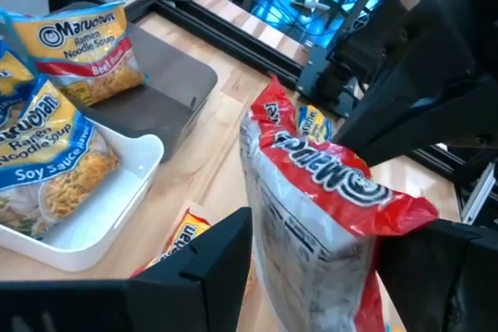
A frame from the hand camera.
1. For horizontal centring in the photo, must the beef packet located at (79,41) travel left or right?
right
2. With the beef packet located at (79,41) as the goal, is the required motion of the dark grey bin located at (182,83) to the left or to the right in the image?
left
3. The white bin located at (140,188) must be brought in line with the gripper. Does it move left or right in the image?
right
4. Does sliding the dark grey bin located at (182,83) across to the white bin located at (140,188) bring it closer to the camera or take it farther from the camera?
closer
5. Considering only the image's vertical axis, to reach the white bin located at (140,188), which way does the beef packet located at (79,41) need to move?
down
